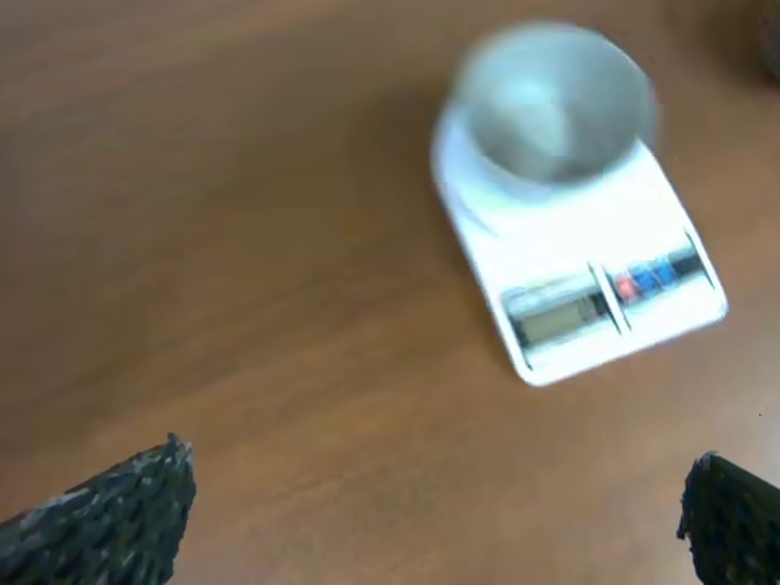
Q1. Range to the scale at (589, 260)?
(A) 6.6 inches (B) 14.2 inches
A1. (B)

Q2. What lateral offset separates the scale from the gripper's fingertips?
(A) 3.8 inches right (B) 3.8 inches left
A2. (A)

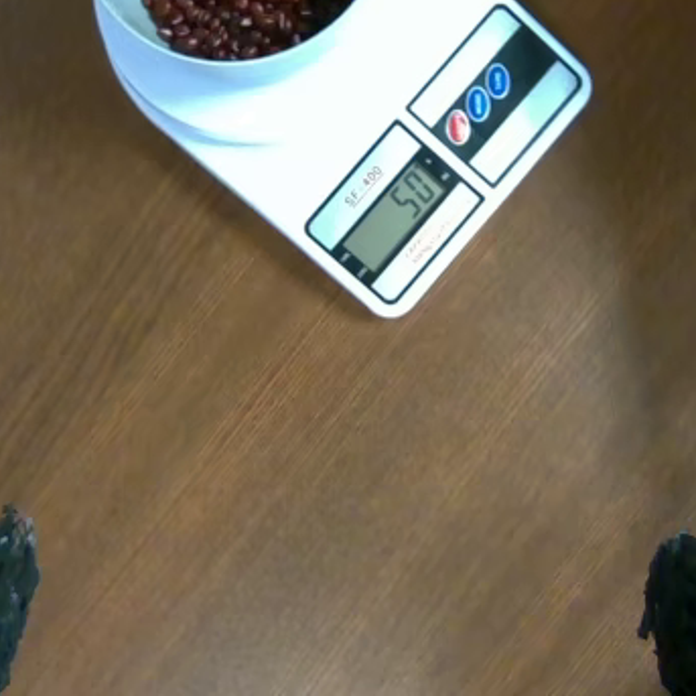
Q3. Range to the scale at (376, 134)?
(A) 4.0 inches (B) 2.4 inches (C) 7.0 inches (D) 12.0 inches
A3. (D)

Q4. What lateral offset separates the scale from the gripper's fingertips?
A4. 0.4 inches right

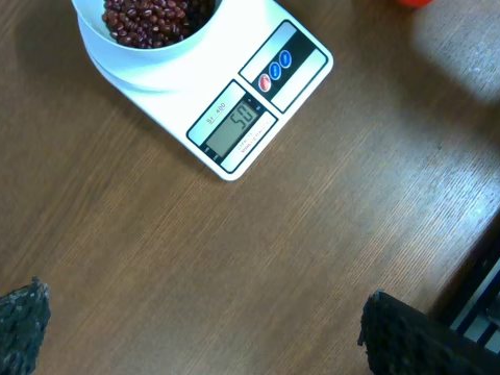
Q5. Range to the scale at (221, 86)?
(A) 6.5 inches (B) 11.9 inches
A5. (B)

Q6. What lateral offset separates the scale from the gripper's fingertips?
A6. 0.4 inches right

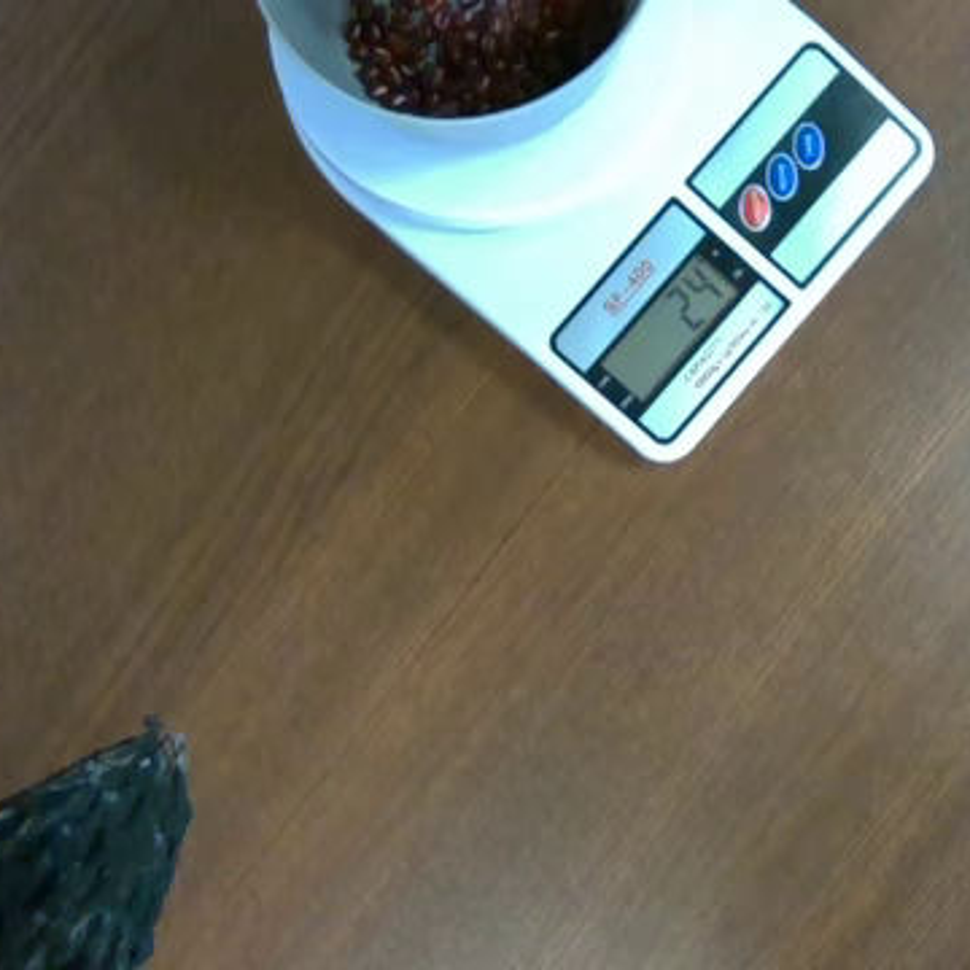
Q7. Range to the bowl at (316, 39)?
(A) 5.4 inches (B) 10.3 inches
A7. (B)

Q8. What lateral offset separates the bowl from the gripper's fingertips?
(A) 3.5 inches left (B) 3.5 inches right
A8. (A)

